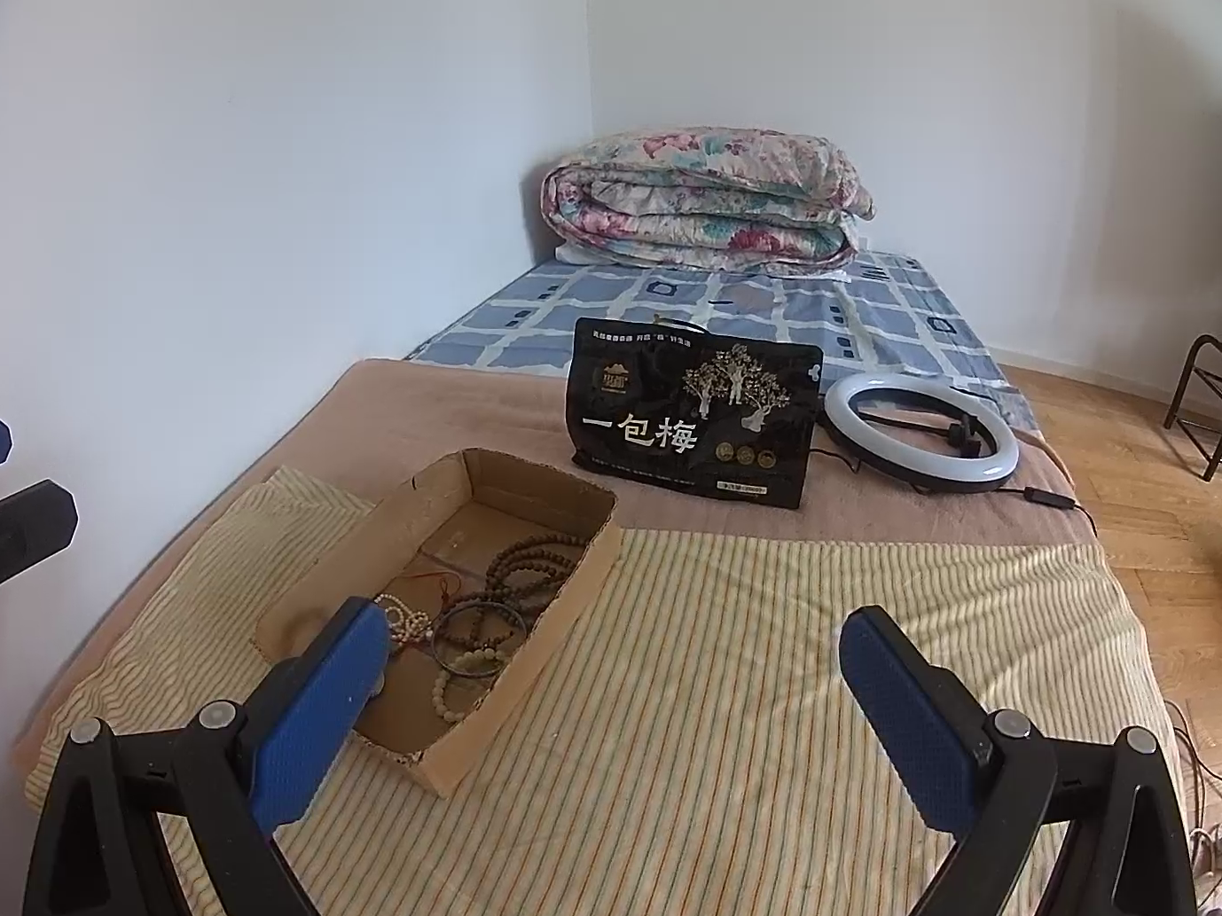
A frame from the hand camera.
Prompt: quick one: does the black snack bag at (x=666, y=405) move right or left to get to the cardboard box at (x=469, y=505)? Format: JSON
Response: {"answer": "left"}

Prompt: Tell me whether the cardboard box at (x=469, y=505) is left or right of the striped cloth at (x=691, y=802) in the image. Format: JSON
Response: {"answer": "left"}

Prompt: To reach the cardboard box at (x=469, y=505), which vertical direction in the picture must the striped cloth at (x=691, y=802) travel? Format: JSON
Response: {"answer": "up"}

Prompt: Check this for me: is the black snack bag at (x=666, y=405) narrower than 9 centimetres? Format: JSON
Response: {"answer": false}

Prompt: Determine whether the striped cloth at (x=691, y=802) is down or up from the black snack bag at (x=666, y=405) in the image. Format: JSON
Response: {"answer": "down"}

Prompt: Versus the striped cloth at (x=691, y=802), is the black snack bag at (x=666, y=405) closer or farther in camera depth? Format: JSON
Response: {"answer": "farther"}

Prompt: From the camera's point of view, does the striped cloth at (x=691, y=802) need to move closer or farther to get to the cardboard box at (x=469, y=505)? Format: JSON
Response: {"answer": "farther"}

